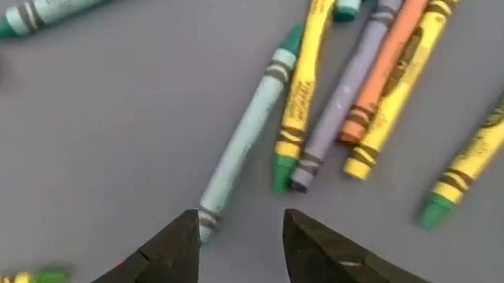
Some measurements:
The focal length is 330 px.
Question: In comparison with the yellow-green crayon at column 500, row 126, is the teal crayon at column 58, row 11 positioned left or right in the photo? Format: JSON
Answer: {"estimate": "left"}

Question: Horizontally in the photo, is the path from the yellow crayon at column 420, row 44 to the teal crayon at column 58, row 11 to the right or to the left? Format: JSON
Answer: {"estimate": "left"}

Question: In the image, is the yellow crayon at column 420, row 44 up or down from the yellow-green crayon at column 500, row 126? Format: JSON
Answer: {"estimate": "up"}

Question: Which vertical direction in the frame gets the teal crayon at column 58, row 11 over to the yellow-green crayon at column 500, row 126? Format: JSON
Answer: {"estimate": "down"}

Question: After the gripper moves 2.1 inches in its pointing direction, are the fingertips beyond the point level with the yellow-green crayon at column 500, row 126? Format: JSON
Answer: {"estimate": true}

